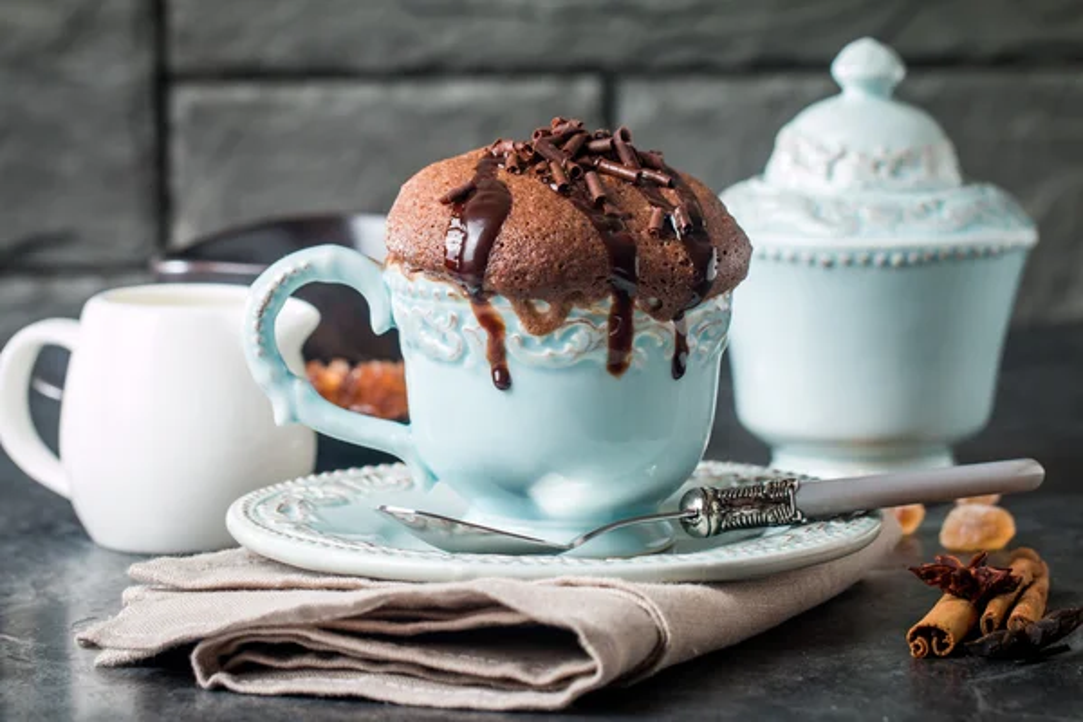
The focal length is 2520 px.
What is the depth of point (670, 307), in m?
0.604
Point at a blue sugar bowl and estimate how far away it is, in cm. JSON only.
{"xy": [870, 284], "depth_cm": 75.7}
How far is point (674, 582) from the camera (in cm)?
57.3
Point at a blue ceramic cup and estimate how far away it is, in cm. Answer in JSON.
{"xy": [522, 426], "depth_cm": 61.1}
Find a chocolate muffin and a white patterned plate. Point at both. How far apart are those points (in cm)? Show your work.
Chocolate muffin: pixel (571, 230), depth ≈ 59.4 cm
White patterned plate: pixel (394, 555), depth ≈ 57.3 cm
Offset in the image plane ≈ 8.5 cm
Depth offset = 59.4 - 57.3 = 2.1 cm
Straight-line distance = √(offset in the image plane² + depth offset²) = √(8.5² + 2.1²) = 8.8 cm
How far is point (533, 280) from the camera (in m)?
0.591
